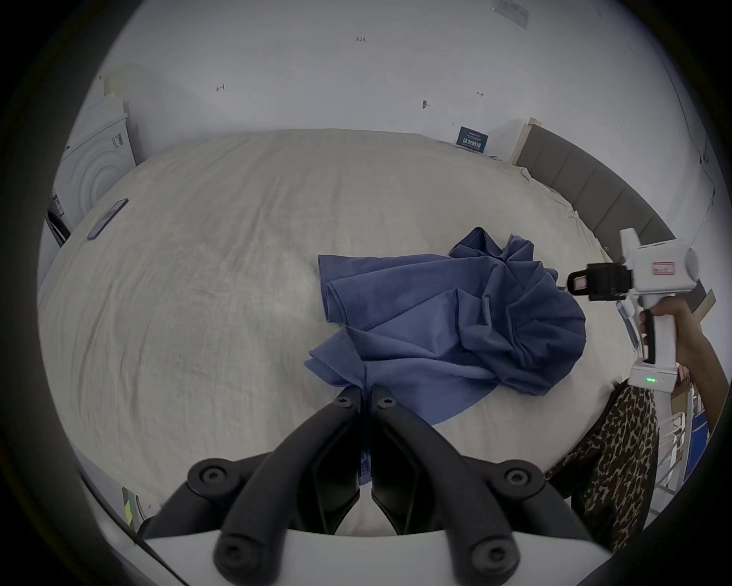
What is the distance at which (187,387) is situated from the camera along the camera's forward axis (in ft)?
0.485

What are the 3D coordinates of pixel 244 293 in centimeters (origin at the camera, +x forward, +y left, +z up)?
(21.9, 13.8, 0.1)

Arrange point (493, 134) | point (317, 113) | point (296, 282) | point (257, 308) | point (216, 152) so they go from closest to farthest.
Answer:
point (257, 308)
point (296, 282)
point (216, 152)
point (317, 113)
point (493, 134)

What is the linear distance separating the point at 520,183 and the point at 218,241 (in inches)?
37.94

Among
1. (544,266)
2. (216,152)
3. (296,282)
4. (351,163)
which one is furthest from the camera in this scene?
(216,152)

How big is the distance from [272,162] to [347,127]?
0.625 m

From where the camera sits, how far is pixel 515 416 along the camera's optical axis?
176 mm

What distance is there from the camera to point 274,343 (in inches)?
7.59

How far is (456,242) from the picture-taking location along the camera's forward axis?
328 mm

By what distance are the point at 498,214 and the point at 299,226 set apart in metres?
0.433

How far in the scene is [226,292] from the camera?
21.6 centimetres

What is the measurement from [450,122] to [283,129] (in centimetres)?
82.4

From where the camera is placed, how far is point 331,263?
25.4cm

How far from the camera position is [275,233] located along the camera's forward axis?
280 millimetres

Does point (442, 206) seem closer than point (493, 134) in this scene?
Yes

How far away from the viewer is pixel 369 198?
36.6 centimetres

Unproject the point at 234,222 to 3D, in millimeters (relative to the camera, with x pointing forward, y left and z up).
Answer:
(284, 206, 111)

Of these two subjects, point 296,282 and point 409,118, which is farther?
point 409,118

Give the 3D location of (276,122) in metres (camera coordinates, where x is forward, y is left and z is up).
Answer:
(0.756, 0.428, 0.815)

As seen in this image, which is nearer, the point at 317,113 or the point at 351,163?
the point at 351,163

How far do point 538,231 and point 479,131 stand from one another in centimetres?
84.2

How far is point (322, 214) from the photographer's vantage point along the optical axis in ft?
1.043

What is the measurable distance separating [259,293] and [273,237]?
95mm
